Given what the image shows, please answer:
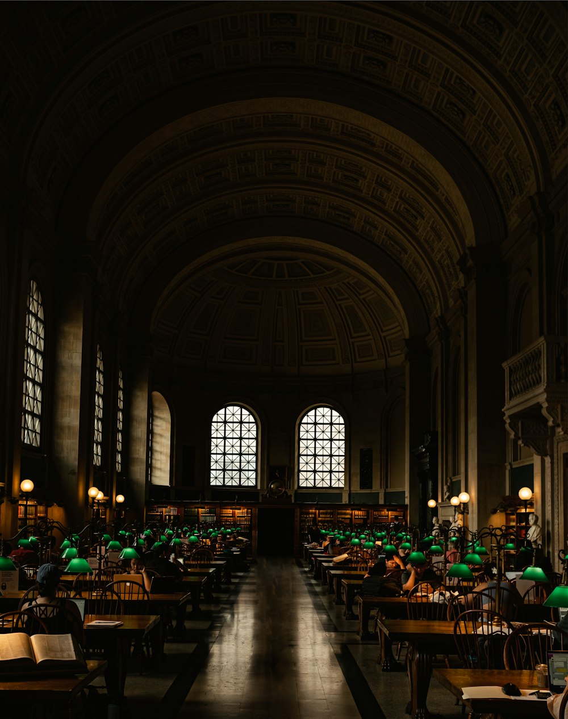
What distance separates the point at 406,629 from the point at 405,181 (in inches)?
885

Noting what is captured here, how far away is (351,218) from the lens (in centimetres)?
3562

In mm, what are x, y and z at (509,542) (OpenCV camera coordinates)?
(5570, 4523, 21188)

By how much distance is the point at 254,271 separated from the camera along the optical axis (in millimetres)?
42656

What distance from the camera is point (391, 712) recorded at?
8852 millimetres

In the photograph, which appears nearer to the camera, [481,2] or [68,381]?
[481,2]

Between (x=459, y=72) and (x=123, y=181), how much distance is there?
11.4m

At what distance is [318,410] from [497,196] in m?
21.8

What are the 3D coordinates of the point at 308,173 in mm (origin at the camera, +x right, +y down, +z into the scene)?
(934, -7210, 33156)

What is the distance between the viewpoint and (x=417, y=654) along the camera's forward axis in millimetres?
8656

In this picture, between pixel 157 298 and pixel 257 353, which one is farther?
pixel 257 353

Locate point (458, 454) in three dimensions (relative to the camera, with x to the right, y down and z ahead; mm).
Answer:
(5957, 3235, 29219)

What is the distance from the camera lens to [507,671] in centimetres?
677

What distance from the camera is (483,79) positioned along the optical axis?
22141 millimetres

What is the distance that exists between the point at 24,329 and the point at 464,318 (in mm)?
13794

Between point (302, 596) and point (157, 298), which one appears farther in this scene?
point (157, 298)

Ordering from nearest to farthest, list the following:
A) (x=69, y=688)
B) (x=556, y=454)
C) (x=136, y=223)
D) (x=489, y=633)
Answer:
(x=69, y=688) → (x=489, y=633) → (x=556, y=454) → (x=136, y=223)

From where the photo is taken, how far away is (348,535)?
2880 centimetres

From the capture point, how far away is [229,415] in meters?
45.1

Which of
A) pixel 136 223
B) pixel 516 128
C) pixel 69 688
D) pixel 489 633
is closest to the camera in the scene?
pixel 69 688

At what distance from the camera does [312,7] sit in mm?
22812

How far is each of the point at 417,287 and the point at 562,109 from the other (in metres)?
16.3

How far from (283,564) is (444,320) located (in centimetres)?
1130
